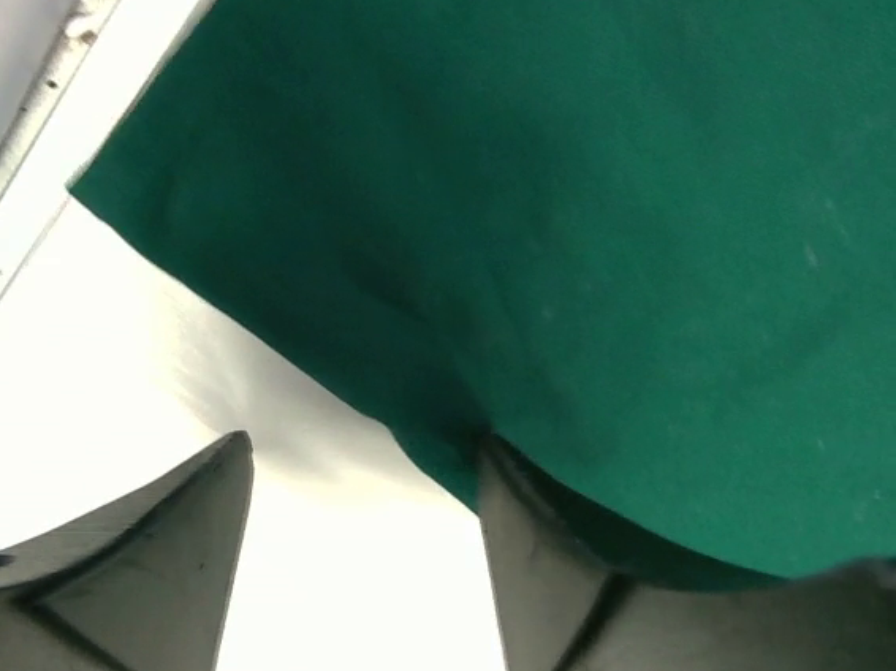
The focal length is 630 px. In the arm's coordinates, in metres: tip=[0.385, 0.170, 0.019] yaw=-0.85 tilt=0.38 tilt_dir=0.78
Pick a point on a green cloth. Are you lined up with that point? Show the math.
Green cloth: pixel (581, 222)
Going straight down, the gripper lands at: (366, 431)
Offset right in the picture ≈ 0.044 m
Offset up in the picture ≈ 0.053 m
Picture right, in the arm's axes = (cos(yaw), sin(yaw)) = (cos(-0.85), sin(-0.85)) = (0.660, -0.751)
Picture up, in the arm's axes = (-sin(yaw), cos(yaw)) = (0.751, 0.660)
Move = offset right × picture right + offset up × picture up = 0.044 × (0.660, -0.751) + 0.053 × (0.751, 0.660) = (0.069, 0.002) m
New position = tip + move = (0.385, 0.170) + (0.069, 0.002) = (0.454, 0.172) m
Distance to move = √(0.069² + 0.002²) = 0.069 m
Lined up (within 0.02 m)? 0.069 ≥ 0.02, so no
